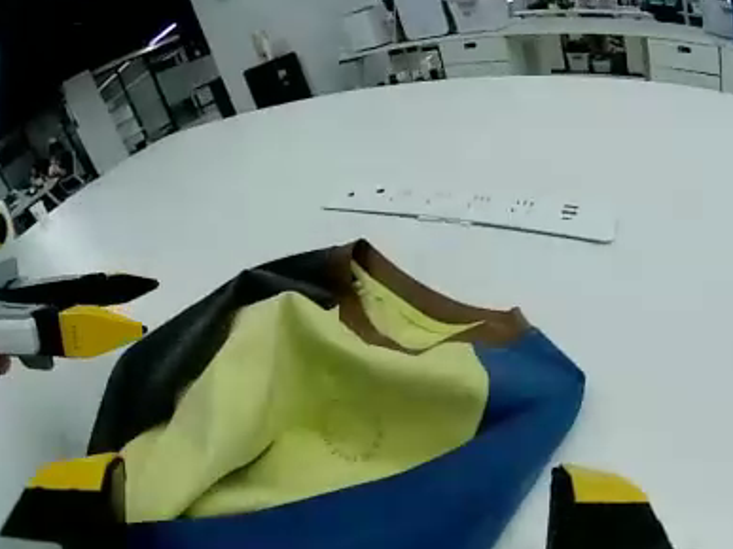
Let me know the depth of pixel [127, 214].
A: 0.70 metres B: 0.40 metres
A
I want to know how far pixel [160, 38] is from the camera.
A: 21.86 metres B: 7.63 metres C: 4.51 metres D: 12.92 metres
C
How far do you reckon pixel [160, 38] is from pixel [127, 214]?
A: 2.88 metres B: 5.63 metres
B
Of the two, pixel [341, 31] and pixel [387, 120], which one is farther back?
A: pixel [341, 31] B: pixel [387, 120]
A
Which of these two is further from the camera: pixel [103, 460], pixel [643, 86]?
A: pixel [103, 460] B: pixel [643, 86]
B
